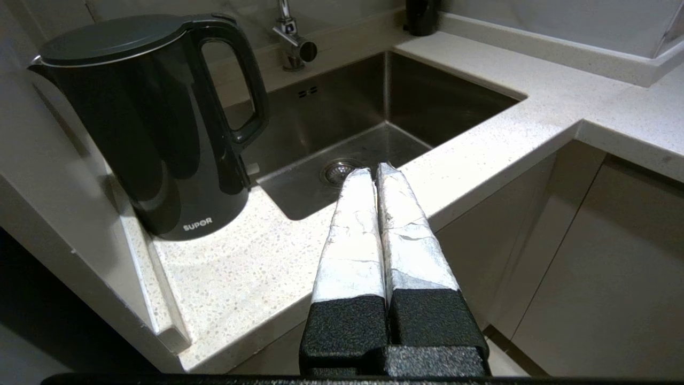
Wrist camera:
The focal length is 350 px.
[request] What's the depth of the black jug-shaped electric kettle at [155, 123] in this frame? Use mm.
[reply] Estimated at 342 millimetres.
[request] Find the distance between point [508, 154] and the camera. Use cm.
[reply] Estimated at 52.4 centimetres.
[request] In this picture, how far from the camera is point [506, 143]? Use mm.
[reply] Somewhere near 545 millimetres.
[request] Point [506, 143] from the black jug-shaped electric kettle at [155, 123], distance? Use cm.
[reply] ~48.8 centimetres
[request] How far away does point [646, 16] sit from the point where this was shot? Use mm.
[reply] Roughly 600 millimetres from the viewpoint.
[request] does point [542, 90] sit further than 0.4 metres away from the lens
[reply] Yes.
